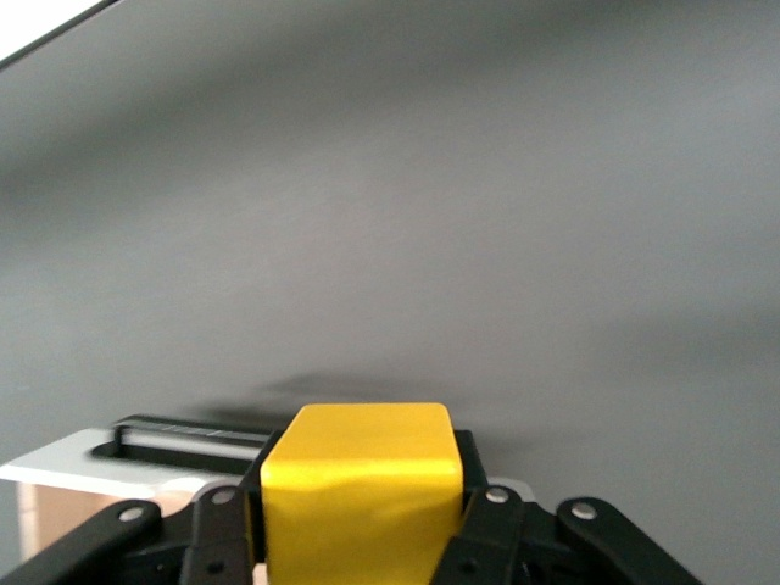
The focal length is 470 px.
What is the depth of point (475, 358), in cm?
43.7
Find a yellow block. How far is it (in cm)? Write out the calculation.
Location: (361, 480)
Opposite edges: (262, 494), (461, 494)
Apparent size = 461 - 262 = 199 px
Actual size: about 4.9 cm
Depth = focal length * actual size / apparent size = 470 * 4.9 / 199 = 11.6 cm
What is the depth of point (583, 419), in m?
0.426
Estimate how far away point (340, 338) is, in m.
0.462
